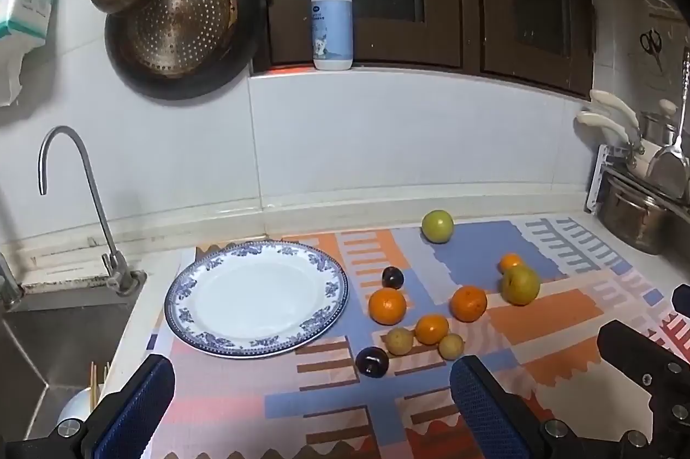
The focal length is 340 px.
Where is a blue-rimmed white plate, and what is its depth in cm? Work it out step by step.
Location: (254, 299)
Endpoints: (165, 318), (347, 280)
Size in the image = √((347 − 165)² + (318 − 280)²) = 186 px
True size ≈ 21.7 cm
Depth = focal length × true size / size in the image = 340 × 21.7 / 186 = 39.7 cm
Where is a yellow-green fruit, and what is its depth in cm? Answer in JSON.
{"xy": [399, 338], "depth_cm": 30.3}
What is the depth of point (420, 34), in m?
0.452
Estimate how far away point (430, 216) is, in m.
0.471
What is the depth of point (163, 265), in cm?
47.5
